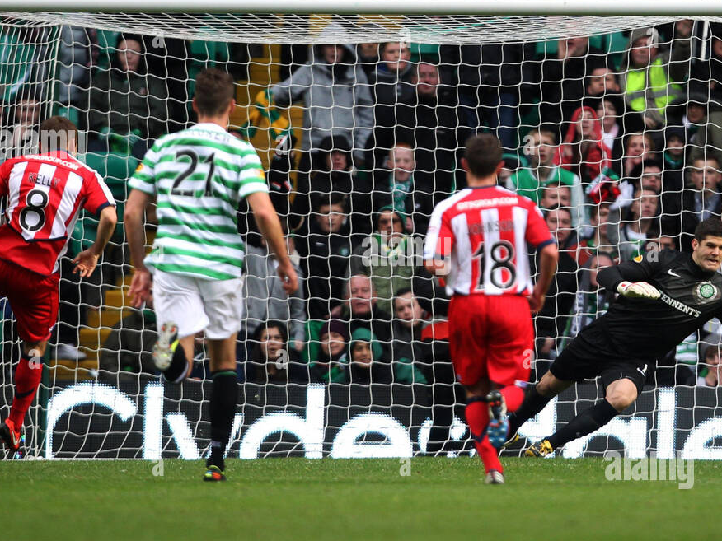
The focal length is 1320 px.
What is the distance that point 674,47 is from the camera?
1063 cm

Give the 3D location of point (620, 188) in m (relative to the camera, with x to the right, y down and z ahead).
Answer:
(2.02, -0.64, 10.19)

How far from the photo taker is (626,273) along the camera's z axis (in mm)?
8447

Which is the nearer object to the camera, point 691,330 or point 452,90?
point 691,330

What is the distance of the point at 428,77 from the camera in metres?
10.3

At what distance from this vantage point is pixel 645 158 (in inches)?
402

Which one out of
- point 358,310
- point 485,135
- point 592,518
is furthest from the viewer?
point 358,310

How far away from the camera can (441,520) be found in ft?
16.9

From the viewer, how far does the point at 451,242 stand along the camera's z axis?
652 centimetres

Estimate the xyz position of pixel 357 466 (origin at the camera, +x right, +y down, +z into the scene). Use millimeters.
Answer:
(-22, 1182, 7925)

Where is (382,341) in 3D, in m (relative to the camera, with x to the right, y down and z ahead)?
(0.16, 0.53, 9.88)

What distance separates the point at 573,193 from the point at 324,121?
6.98 feet

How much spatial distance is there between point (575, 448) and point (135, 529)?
521cm

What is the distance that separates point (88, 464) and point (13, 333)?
252 centimetres

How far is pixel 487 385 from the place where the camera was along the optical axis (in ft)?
21.7

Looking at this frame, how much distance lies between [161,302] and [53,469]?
1.48 metres

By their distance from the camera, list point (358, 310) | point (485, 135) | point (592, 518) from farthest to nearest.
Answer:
1. point (358, 310)
2. point (485, 135)
3. point (592, 518)

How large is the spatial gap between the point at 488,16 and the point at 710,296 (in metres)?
2.31

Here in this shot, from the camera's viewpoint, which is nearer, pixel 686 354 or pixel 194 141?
pixel 194 141

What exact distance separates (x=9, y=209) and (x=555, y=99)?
467 centimetres

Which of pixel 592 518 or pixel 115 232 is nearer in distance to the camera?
pixel 592 518

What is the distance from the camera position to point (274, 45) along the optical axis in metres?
11.3

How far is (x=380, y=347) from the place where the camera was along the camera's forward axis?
9.96 meters
